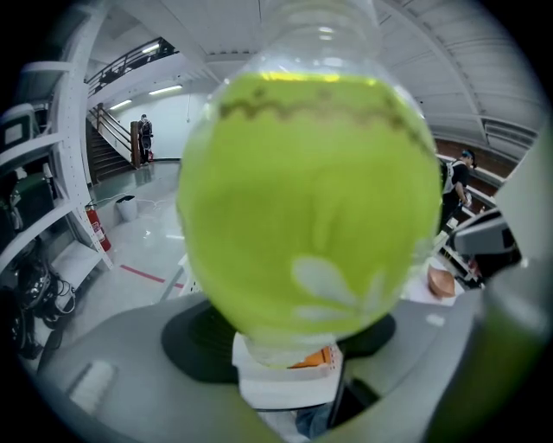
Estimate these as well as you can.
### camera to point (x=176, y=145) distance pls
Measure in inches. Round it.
122 in from the camera.

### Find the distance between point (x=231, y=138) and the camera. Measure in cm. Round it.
Its depth is about 6 cm.

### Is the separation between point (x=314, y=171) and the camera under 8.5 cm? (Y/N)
Y

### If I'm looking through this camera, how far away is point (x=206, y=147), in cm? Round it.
Maybe 6 cm.

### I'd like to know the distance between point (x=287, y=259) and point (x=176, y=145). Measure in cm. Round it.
About 507 cm.

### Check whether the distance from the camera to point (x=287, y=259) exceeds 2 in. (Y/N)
Y

